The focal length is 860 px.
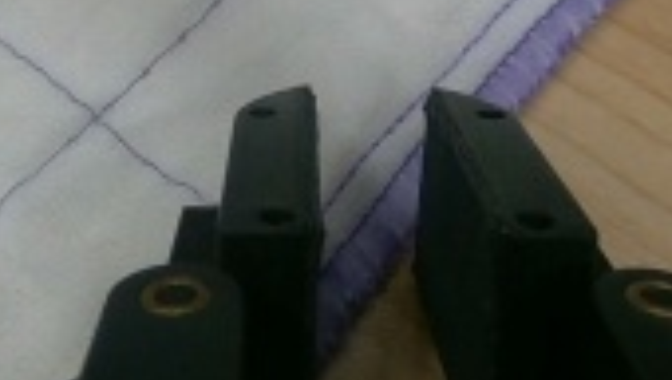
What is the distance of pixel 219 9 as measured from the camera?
0.127 metres

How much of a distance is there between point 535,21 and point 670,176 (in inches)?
1.17

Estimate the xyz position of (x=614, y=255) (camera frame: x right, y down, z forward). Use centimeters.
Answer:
(3.7, 0.8, 11.7)

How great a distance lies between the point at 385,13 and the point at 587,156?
36 mm

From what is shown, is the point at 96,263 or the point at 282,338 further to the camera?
the point at 96,263

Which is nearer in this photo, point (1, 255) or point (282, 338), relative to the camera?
point (282, 338)

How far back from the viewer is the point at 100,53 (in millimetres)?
122

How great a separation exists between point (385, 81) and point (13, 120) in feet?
0.173

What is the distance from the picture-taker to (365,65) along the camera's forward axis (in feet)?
0.411

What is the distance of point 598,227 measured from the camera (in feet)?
0.389

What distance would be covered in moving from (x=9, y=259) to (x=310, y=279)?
5.3cm

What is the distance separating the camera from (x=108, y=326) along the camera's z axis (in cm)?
6.4

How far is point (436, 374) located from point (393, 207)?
0.87 inches

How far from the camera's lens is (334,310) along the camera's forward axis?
110 mm

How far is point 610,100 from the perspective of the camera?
0.418 feet

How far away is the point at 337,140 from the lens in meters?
0.120

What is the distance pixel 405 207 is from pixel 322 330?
0.020m

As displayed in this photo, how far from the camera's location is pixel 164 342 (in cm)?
6.3

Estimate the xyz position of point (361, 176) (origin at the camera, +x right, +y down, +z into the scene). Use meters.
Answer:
(0.003, -0.002, 0.118)

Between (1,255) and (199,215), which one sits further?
(1,255)

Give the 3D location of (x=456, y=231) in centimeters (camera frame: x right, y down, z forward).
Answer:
(1.1, 0.4, 8.1)
